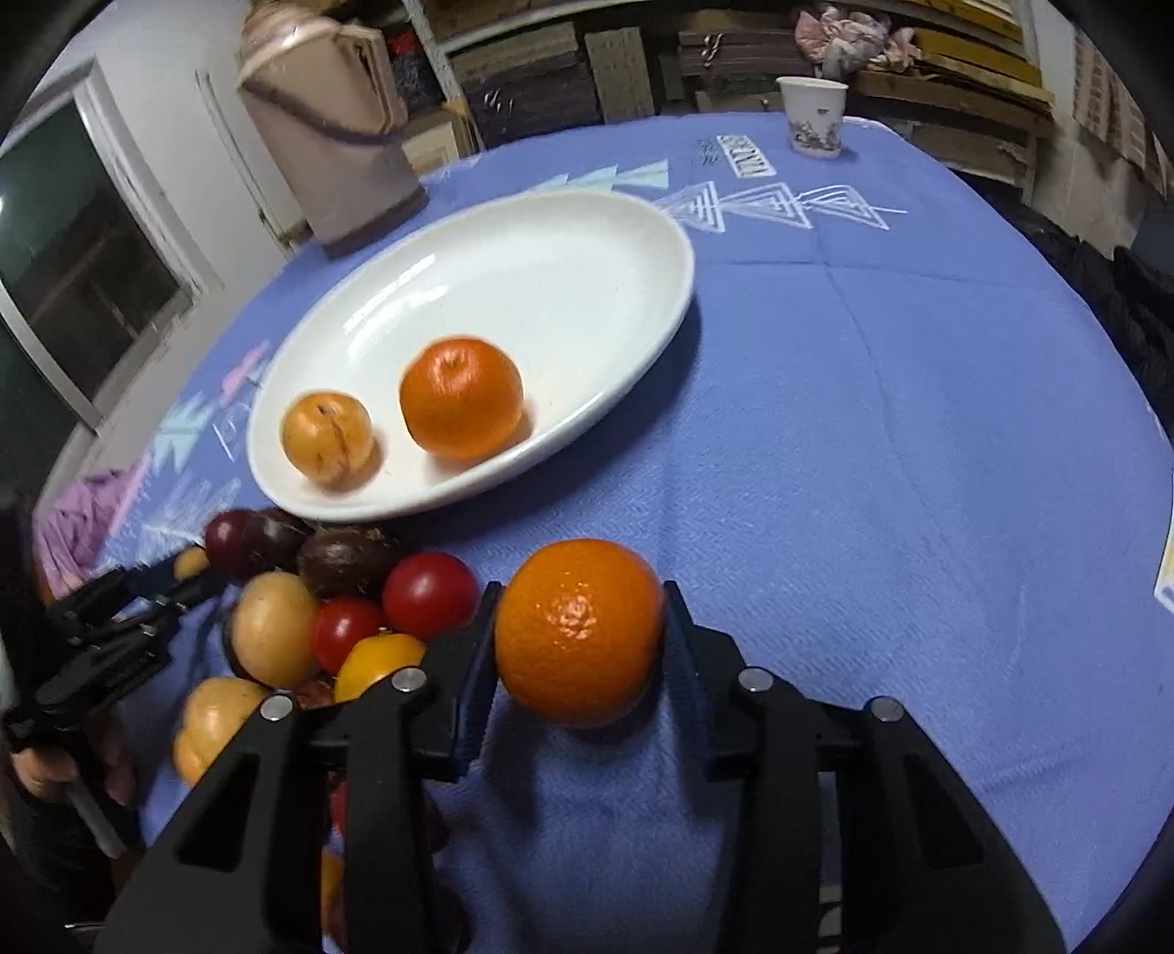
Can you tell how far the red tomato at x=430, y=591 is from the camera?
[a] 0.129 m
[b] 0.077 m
a
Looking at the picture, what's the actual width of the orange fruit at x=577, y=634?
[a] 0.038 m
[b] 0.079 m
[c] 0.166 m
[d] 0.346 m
a
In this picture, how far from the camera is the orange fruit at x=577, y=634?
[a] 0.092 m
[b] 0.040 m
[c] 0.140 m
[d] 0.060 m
a
